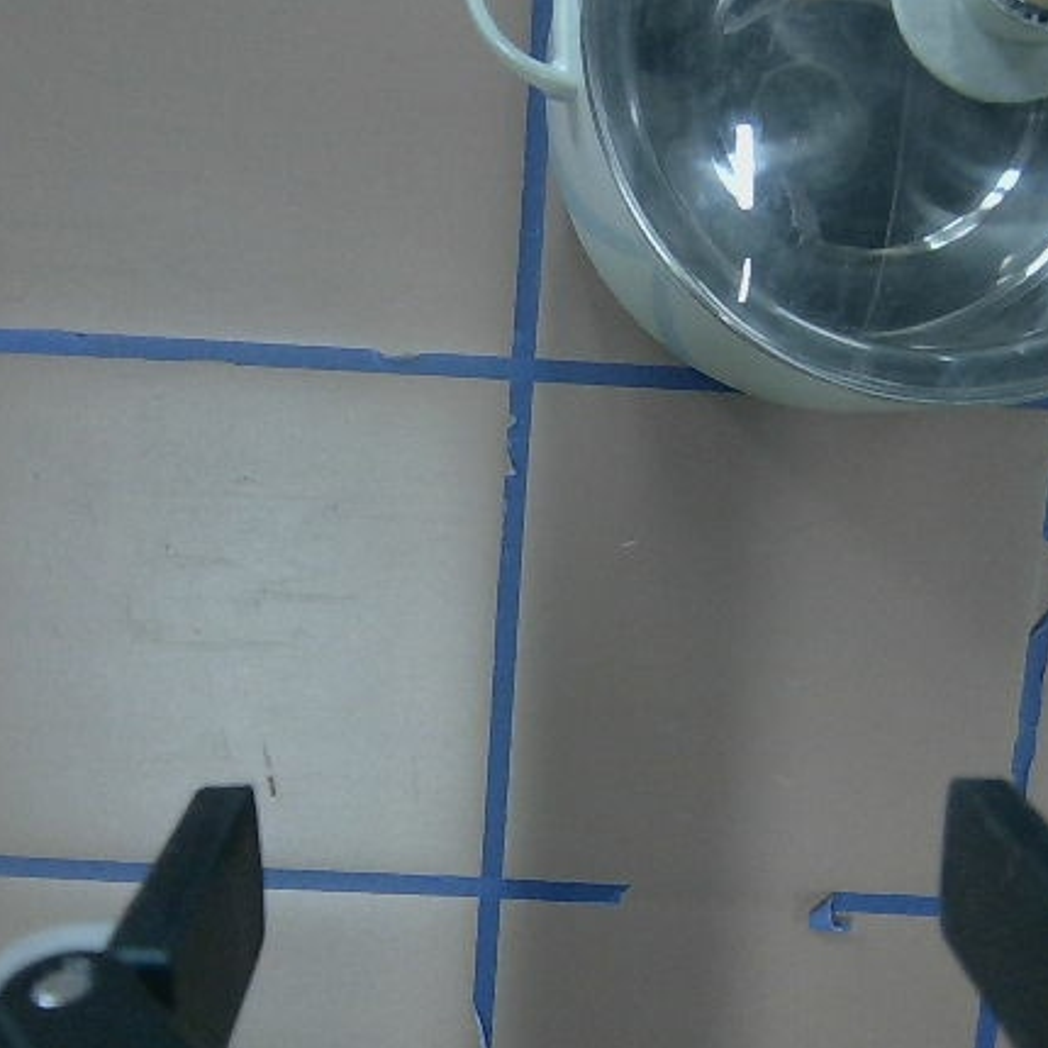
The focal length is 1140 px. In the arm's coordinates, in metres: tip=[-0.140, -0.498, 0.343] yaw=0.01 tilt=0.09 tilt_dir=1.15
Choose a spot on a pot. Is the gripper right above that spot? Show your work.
Pot: at (815, 383)
Going straight down, the gripper lands at: (531, 530)
Offset right in the image ≈ 0.089 m
Offset up in the image ≈ 0.061 m
Image right, in the arm's axes = (cos(yaw), sin(yaw)) = (cos(0.01), sin(0.01)) = (1.000, 0.010)
Image up, in the arm's axes = (-sin(yaw), cos(yaw)) = (-0.010, 1.000)
Move = offset right * image right + offset up * image up = 0.089 * (1.000, 0.010) + 0.061 * (-0.010, 1.000) = (0.088, 0.062) m
Goal = tip + move = (-0.140, -0.498) + (0.088, 0.062) = (-0.052, -0.436) m
Length of the move = sqrt(0.088^2 + 0.062^2) = 0.108 m
Lined up (within 0.02 m)? 0.108 >= 0.02, so no
